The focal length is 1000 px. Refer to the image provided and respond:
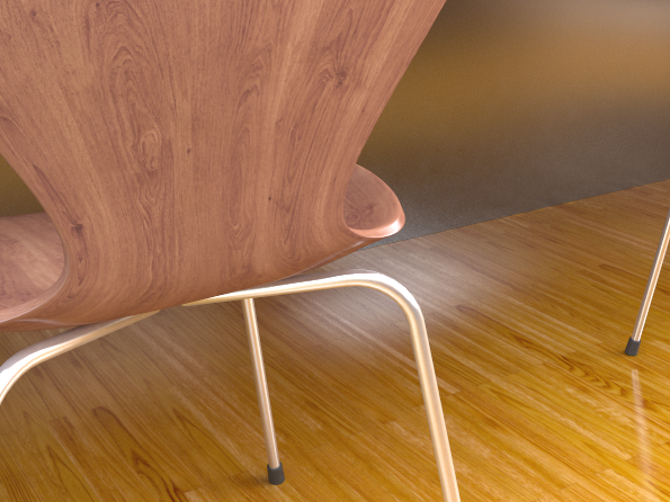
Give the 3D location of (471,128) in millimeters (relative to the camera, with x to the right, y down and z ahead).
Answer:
(257, -230, 1862)

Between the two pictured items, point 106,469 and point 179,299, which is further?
point 106,469

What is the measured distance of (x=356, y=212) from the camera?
2.51 ft

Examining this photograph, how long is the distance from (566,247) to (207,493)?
3.09 ft

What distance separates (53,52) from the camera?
0.51m

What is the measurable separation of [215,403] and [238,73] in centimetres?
79

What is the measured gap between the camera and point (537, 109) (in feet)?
6.36

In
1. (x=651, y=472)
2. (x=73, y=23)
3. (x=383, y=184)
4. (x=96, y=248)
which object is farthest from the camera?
(x=651, y=472)

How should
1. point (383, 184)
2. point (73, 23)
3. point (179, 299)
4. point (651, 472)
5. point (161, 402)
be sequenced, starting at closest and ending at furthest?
point (73, 23) < point (179, 299) < point (383, 184) < point (651, 472) < point (161, 402)

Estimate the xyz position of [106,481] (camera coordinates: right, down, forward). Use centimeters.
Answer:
(-25, 25, 112)

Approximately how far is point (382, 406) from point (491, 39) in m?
0.84

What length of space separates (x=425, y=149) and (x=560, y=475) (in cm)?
83

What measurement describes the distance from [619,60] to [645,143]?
8.5 inches

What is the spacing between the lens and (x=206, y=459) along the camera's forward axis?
1160mm

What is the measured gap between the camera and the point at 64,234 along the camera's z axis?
0.56m

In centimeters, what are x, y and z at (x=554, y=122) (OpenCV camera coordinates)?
(44, -26, 197)

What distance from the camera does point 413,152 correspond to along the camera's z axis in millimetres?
1805

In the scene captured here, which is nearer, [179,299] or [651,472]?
[179,299]

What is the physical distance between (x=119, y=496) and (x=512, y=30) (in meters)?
1.16

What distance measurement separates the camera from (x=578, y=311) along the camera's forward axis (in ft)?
5.03

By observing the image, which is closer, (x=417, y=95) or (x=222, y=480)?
(x=222, y=480)

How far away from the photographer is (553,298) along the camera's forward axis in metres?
1.58

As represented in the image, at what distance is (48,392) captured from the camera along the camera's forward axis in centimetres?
132
